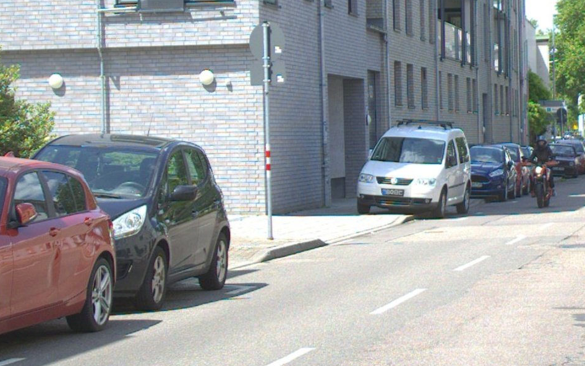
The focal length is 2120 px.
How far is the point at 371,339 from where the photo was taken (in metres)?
15.8

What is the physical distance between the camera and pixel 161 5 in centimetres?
4090

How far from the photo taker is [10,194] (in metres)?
17.8

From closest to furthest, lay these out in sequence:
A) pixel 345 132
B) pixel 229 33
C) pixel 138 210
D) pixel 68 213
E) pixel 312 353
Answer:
pixel 312 353, pixel 68 213, pixel 138 210, pixel 229 33, pixel 345 132

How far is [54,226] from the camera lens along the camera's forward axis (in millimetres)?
16318

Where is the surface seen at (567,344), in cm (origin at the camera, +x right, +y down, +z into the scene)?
(197, 114, 1514)

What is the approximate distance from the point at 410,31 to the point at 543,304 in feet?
132

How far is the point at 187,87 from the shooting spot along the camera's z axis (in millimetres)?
41081

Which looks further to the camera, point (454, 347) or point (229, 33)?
point (229, 33)

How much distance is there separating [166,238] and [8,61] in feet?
47.4

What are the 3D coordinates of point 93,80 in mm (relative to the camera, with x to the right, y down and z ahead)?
(-3881, -1985, 41440)

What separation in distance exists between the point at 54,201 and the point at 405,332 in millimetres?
3373

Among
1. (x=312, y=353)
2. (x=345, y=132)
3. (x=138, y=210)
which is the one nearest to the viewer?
(x=312, y=353)

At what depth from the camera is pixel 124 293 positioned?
1800 cm

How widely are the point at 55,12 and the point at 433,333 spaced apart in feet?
86.4

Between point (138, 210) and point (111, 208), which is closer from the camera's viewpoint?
point (111, 208)

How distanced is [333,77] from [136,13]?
6.77m

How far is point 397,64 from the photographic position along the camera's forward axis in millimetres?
56574

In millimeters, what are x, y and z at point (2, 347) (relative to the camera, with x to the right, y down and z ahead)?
(-2132, 1202, 15701)

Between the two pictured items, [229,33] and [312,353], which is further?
[229,33]

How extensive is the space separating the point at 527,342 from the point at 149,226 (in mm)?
5477

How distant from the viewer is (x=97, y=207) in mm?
17378

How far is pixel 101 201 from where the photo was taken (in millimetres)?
17822
